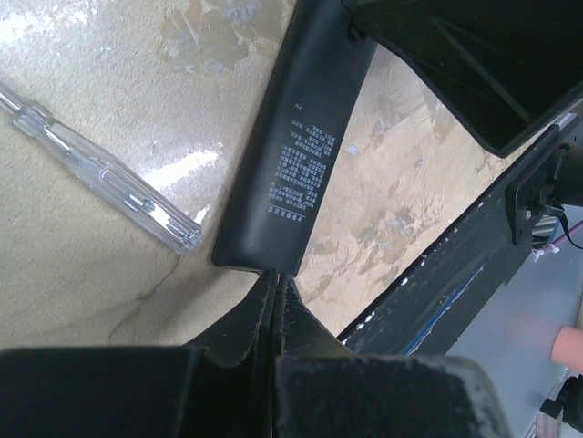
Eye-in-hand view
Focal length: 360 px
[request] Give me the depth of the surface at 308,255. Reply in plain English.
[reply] About 19.9cm.
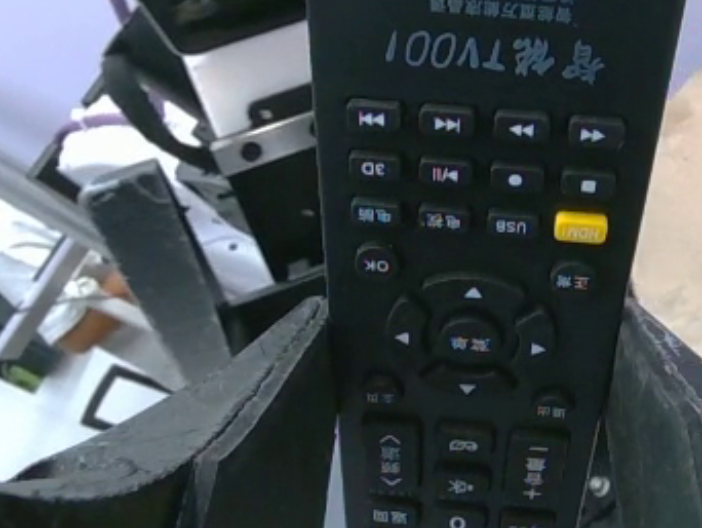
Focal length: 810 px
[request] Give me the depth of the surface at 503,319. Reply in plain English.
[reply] About 12.3cm.
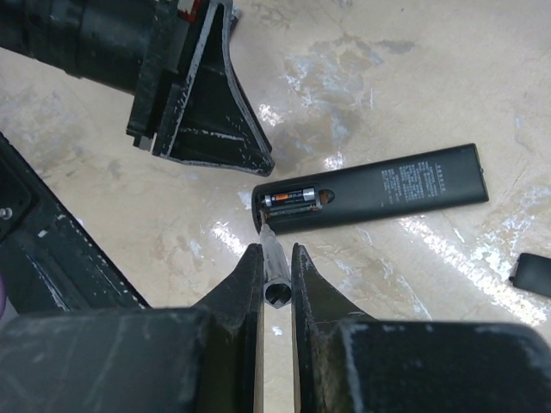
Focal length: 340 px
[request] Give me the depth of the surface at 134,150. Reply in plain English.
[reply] About 35.6cm.
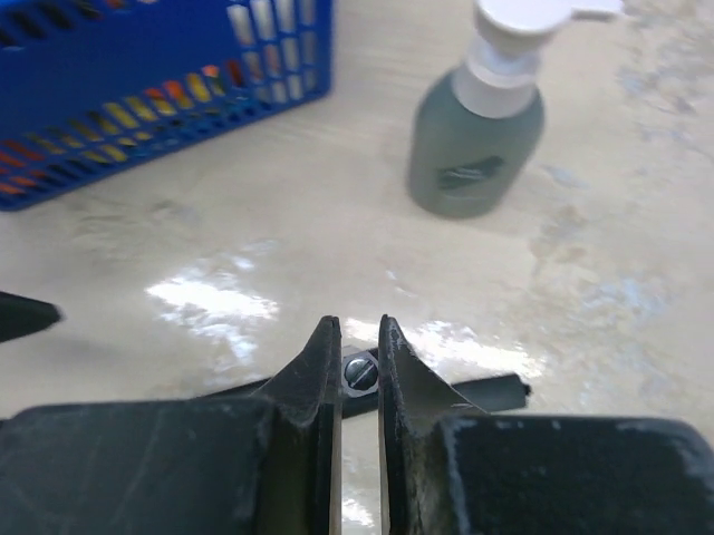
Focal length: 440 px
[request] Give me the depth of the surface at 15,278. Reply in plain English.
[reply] About 38.2cm.
